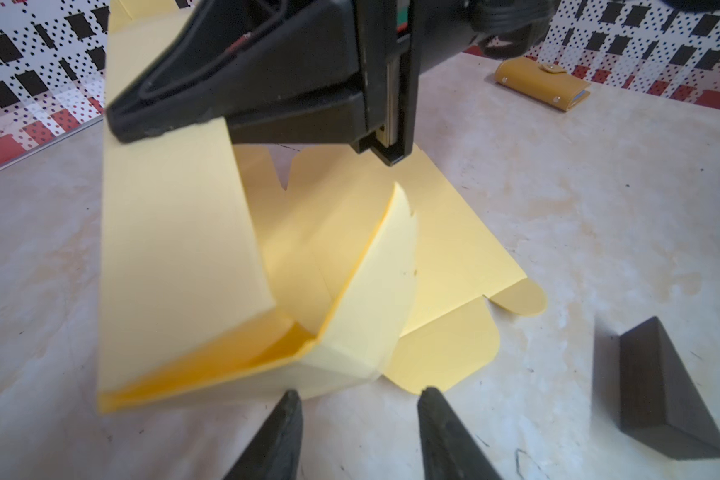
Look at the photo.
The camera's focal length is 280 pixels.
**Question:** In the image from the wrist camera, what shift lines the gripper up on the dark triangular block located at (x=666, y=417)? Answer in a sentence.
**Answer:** Correction is 149 millimeters to the right and 43 millimeters down.

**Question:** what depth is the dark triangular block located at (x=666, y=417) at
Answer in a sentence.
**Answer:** I'd say 136 millimeters.

